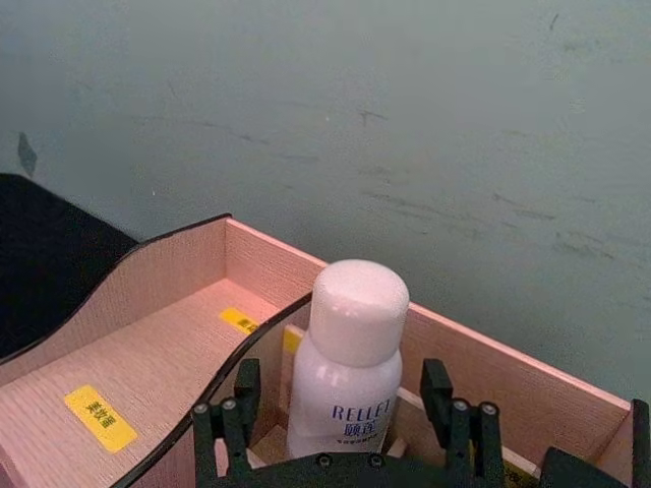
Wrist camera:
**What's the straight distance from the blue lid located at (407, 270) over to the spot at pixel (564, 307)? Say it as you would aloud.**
no blue lid visible

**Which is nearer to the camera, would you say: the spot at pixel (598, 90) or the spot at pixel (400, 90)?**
the spot at pixel (598, 90)

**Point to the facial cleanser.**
(346, 360)

